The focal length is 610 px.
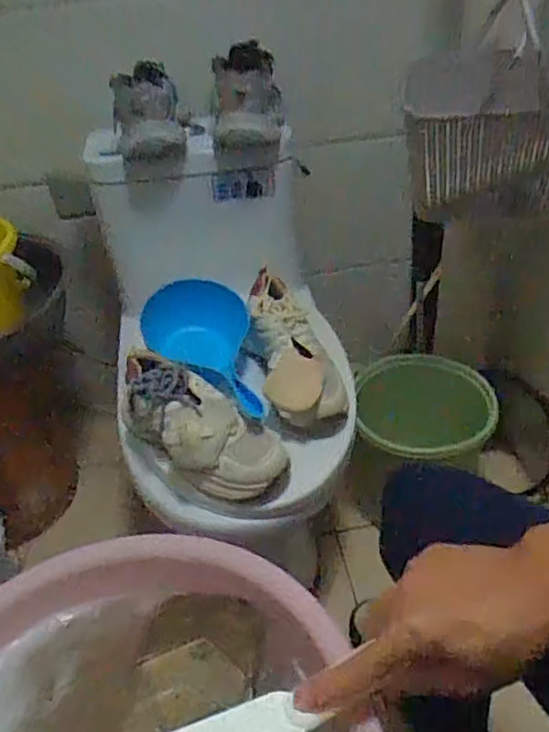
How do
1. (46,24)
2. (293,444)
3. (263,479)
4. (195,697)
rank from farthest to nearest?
(46,24) > (293,444) > (263,479) > (195,697)

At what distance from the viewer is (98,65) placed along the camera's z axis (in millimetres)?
1006

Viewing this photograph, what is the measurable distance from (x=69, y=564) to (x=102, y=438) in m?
0.793

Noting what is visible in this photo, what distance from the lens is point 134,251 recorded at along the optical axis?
1.215 m

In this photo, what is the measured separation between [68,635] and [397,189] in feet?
3.749

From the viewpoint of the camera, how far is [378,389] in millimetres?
1202

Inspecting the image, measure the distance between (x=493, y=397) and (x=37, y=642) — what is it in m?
0.915

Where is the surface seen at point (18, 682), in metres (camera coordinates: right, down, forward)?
(-0.203, 0.251, 0.497)

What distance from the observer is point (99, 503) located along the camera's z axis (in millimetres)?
1328

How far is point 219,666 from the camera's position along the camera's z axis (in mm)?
460

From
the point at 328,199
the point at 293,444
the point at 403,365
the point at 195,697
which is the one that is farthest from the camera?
the point at 328,199

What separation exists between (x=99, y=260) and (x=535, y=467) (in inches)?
37.21

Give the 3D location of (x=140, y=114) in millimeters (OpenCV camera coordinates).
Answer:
(-226, -425, 1027)

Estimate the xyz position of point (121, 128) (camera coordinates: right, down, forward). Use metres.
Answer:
(-0.263, -0.408, 1.045)

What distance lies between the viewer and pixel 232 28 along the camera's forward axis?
966 mm

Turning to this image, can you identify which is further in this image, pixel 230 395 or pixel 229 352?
pixel 229 352

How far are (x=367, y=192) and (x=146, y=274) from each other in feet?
1.701

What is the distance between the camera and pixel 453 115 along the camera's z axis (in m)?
0.776

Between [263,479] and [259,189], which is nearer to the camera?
[263,479]

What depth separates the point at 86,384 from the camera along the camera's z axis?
127.6 centimetres

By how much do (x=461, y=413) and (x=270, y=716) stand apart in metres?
0.883

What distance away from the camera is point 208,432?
0.763 meters

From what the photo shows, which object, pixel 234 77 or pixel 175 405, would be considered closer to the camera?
pixel 175 405
